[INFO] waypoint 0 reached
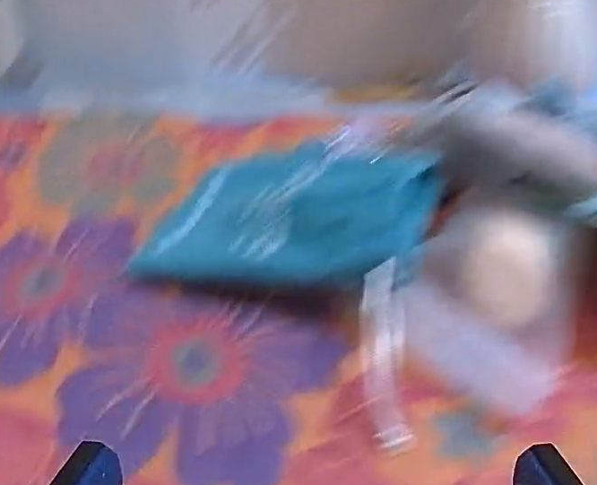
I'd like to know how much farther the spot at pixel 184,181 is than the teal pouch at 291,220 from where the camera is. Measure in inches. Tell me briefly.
Approximately 3.1 in.
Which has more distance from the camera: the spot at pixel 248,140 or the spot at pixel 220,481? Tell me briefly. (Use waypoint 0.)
My answer is the spot at pixel 248,140.
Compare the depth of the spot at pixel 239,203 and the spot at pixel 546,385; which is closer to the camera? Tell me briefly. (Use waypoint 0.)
The spot at pixel 546,385 is closer to the camera.
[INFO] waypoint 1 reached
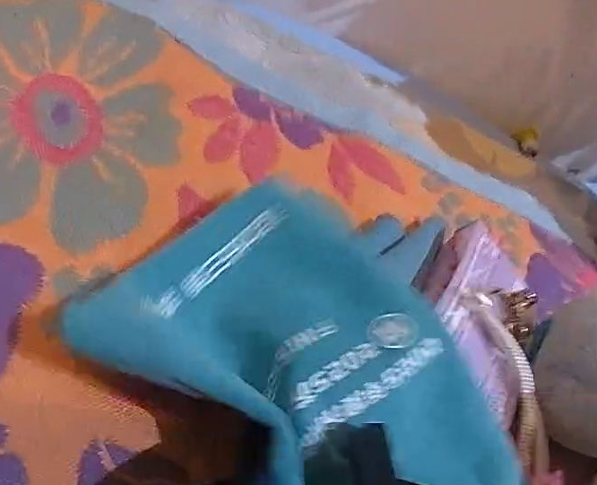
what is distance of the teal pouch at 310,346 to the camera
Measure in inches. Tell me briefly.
5.0 in or so.
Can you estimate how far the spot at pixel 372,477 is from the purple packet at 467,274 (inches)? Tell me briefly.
Around 3.3 in.
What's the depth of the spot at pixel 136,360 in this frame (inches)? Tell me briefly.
It's 4.7 in away.
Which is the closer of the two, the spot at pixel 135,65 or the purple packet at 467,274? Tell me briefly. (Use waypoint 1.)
The purple packet at 467,274, by the look of it.
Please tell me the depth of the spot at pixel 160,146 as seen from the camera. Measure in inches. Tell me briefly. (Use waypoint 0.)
13.1 in or so.
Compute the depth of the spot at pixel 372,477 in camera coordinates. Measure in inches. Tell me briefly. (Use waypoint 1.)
The camera is 3.7 in from the spot at pixel 372,477.
